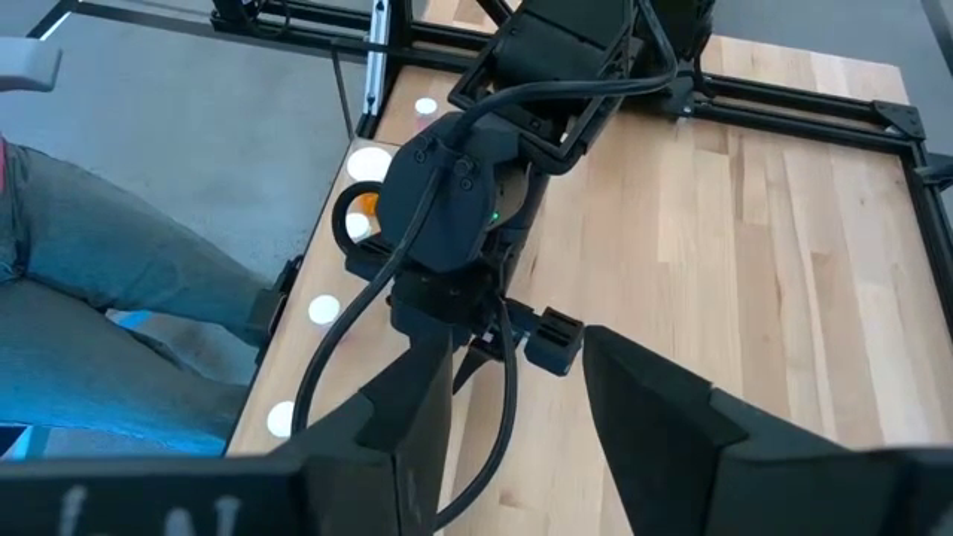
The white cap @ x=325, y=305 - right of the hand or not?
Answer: no
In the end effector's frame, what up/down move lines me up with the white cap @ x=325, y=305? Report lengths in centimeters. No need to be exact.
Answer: It's 12 cm down.
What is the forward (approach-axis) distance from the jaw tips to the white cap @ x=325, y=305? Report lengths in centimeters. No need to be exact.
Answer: That'd be 28 cm.
